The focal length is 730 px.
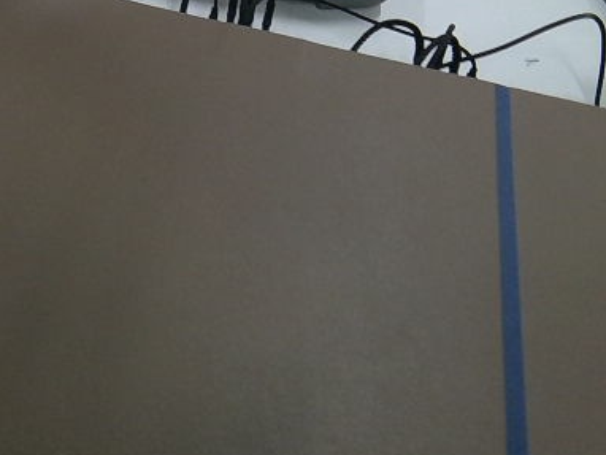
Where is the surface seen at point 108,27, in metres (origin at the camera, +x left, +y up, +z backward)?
(0.129, 0.133, -0.472)

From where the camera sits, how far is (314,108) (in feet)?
1.521

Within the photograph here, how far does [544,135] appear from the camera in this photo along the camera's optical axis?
1.611 ft

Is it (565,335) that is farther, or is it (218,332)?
(565,335)

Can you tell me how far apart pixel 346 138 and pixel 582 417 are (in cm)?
19.7

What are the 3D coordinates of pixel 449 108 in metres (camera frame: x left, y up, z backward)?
(-0.096, 0.079, -0.490)

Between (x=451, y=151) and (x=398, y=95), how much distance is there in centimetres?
5.3

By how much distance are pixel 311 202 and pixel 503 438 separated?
0.153 metres

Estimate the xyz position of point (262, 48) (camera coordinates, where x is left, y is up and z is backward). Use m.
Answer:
(0.027, 0.121, -0.489)

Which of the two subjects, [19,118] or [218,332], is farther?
[19,118]

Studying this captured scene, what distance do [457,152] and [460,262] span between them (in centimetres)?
8.5

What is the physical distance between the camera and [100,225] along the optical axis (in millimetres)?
376

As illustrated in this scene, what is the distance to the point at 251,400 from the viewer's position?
338 mm

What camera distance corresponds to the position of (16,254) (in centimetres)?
35.5

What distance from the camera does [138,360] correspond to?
337mm

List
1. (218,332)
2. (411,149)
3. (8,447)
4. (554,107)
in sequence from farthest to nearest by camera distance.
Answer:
(554,107), (411,149), (218,332), (8,447)

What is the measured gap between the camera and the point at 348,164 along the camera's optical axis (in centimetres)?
44.0

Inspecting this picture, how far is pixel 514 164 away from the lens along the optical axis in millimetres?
470

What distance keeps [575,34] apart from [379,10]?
0.202 metres

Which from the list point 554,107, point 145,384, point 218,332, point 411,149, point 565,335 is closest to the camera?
point 145,384

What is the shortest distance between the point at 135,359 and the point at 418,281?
0.153 meters

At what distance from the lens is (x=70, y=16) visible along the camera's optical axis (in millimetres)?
471
